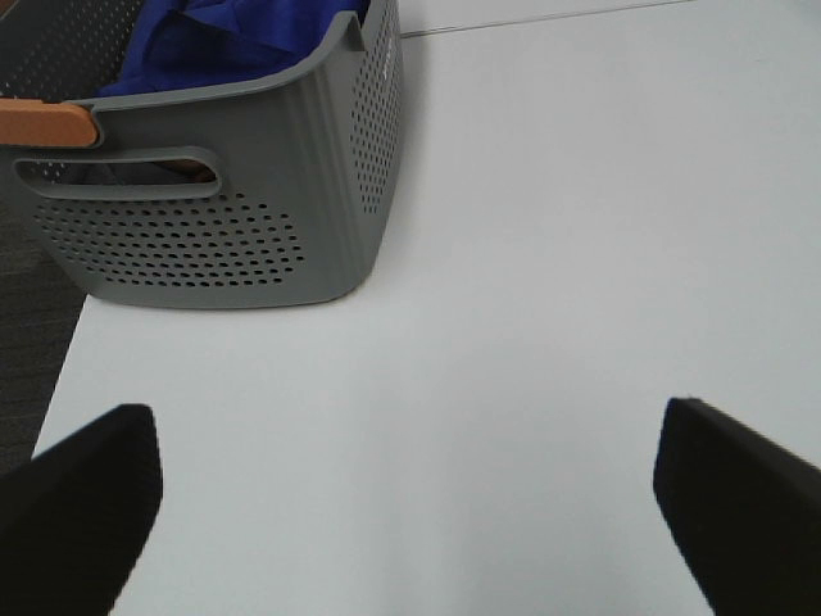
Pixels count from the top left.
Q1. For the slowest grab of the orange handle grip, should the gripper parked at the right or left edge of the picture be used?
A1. right

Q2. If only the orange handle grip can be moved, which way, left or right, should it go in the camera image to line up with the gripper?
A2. right

